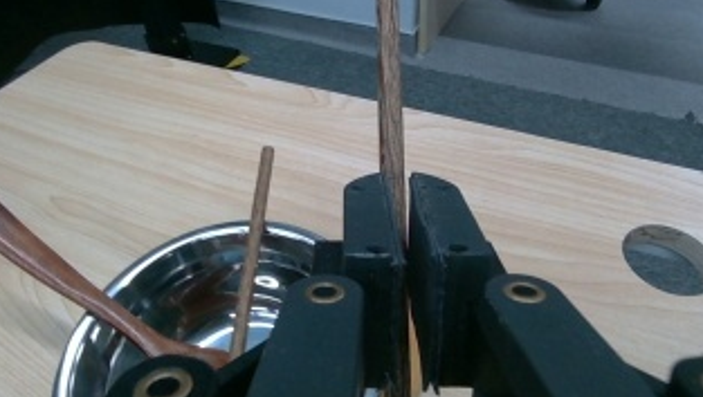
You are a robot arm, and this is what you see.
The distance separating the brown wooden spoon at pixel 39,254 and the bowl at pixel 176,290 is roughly 6.2 cm.
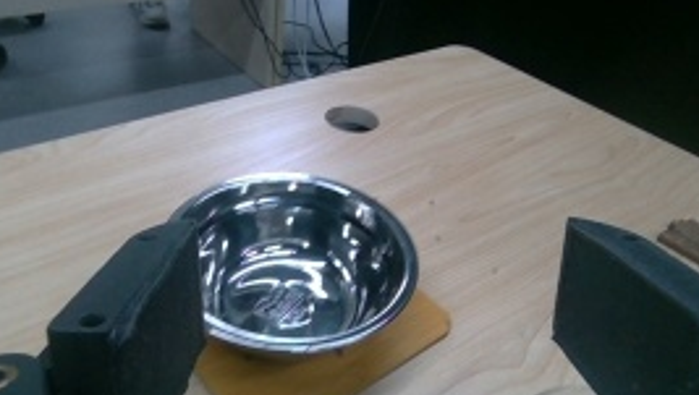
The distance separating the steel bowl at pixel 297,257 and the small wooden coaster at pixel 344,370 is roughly 7.5 cm.
